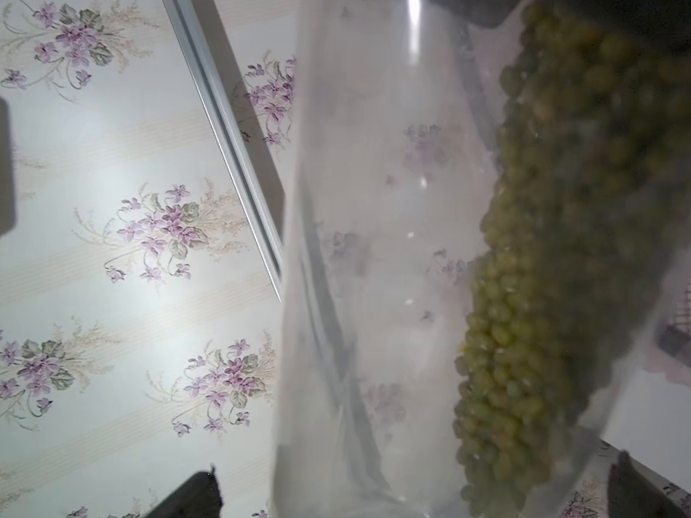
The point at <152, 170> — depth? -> About 56.5 centimetres.
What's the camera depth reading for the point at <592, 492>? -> About 54.1 centimetres.
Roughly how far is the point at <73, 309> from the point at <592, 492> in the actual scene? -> About 76.1 centimetres.
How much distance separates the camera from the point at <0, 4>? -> About 53.6 centimetres.
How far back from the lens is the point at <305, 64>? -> About 56.5 centimetres.
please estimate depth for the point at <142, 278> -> About 57.1 centimetres.
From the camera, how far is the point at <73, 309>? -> About 56.5 centimetres.
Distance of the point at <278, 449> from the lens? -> About 58.8 centimetres.
